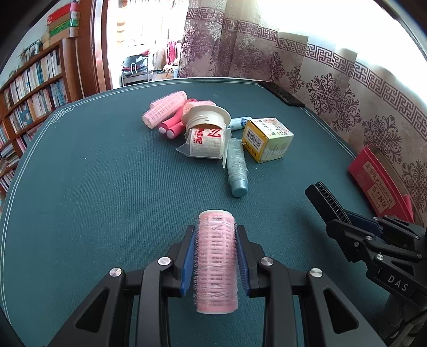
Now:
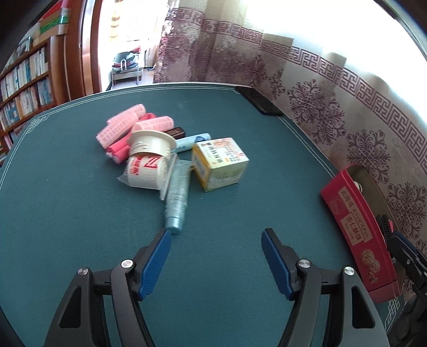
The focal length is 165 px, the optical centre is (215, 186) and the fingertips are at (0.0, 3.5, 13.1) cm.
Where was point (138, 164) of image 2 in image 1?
[202, 134]
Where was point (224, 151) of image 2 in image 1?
[273, 127]
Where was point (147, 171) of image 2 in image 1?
[211, 140]
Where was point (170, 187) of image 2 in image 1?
[229, 157]
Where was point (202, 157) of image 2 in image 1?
[258, 131]
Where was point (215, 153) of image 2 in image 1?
[267, 128]
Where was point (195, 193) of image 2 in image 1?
[250, 164]
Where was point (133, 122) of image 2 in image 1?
[180, 104]
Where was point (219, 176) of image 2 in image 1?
[272, 148]
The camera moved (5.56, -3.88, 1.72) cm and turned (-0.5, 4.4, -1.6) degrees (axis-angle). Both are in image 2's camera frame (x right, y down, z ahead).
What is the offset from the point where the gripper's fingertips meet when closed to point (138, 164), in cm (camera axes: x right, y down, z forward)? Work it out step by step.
Match in image 1: (202, 134)
Lens distortion: too large to triangulate
Estimated depth ≈ 16.5 cm
Right of the camera ≈ -8.4 cm
Down from the camera ≈ -2.4 cm
Offset = (right, down, depth) - fingertips = (-8.4, -2.4, 16.5) - (0.0, 3.5, 13.1) = (-8.4, -5.9, 3.4) cm
Would the fingertips close on that exact spot? no
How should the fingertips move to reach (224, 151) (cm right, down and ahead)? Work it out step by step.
Match in image 1: (273, 127)
Lens distortion: too large to triangulate
Estimated depth ≈ 19.2 cm
Right of the camera = (x - centre x) × depth / focal length = (224 - 215) × 19.2 / 165 = 1.0 cm
Down from the camera = (y - centre y) × depth / focal length = (151 - 186) × 19.2 / 165 = -4.1 cm
Offset = (right, down, depth) - fingertips = (1.0, -4.1, 19.2) - (0.0, 3.5, 13.1) = (1.0, -7.6, 6.1) cm
Would the fingertips close on that exact spot? no
